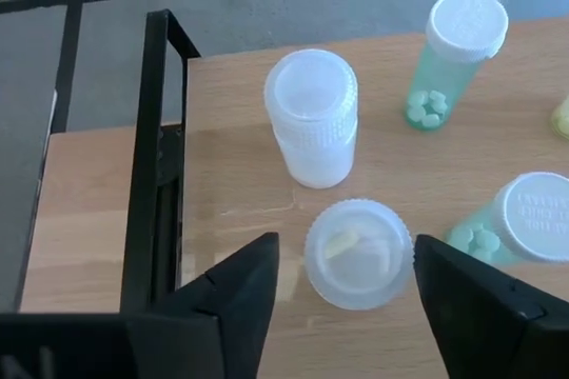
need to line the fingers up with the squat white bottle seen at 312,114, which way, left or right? Left.
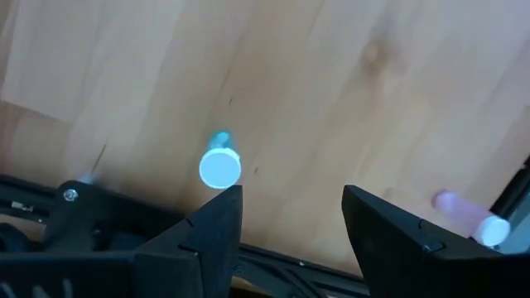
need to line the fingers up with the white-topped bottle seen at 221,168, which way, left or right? Left.
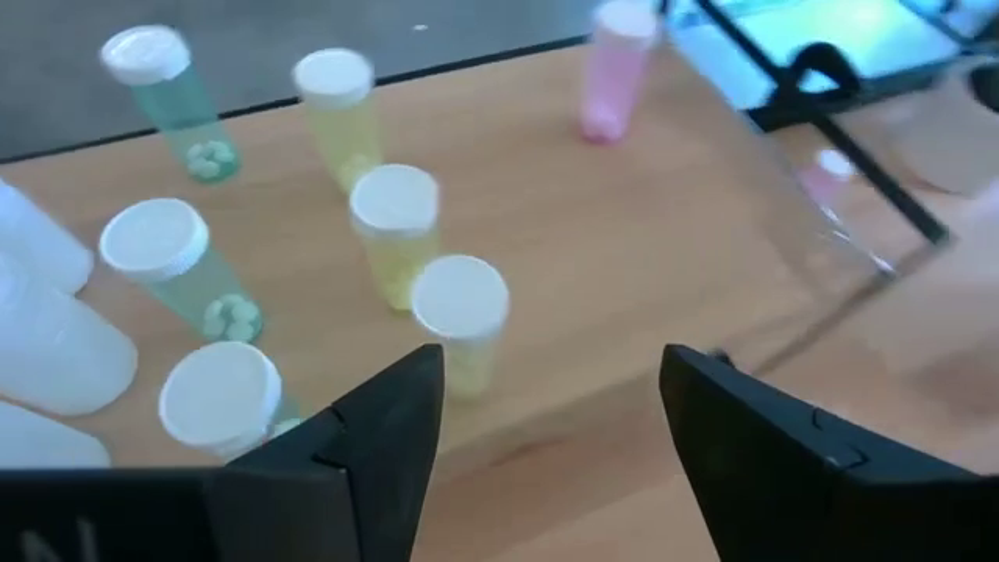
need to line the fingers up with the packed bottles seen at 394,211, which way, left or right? Left.
